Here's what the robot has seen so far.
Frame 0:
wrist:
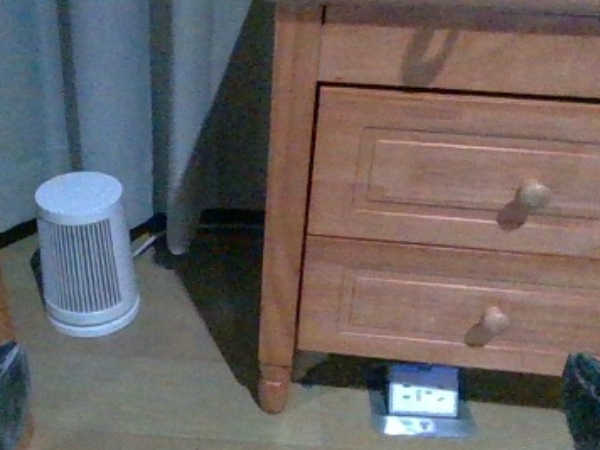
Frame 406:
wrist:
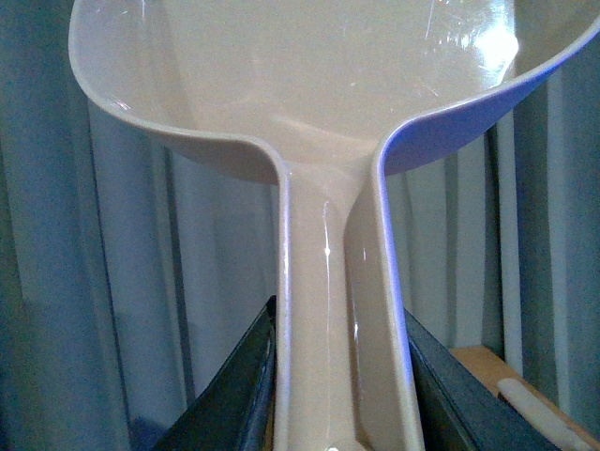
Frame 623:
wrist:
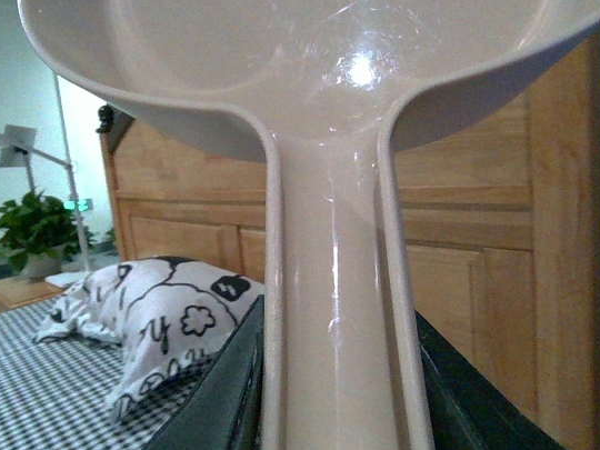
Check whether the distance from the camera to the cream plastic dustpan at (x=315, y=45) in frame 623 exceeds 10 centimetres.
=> Yes
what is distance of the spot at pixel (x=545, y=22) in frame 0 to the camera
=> Along the camera's viewing axis, the spot at pixel (x=545, y=22) in frame 0 is 53.0 centimetres out.
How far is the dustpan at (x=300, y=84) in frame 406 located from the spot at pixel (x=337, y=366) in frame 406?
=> The direct distance between the dustpan at (x=300, y=84) in frame 406 and the spot at pixel (x=337, y=366) in frame 406 works out to 14.1 centimetres.
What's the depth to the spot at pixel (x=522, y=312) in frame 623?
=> The spot at pixel (x=522, y=312) in frame 623 has a depth from the camera of 56.2 centimetres.
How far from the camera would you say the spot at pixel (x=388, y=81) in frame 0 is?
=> The depth of the spot at pixel (x=388, y=81) in frame 0 is 56.2 centimetres.
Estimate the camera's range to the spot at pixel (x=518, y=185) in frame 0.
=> The spot at pixel (x=518, y=185) in frame 0 has a depth from the camera of 60.4 centimetres.
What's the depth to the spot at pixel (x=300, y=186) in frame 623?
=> The camera depth at the spot at pixel (x=300, y=186) in frame 623 is 10.5 centimetres.
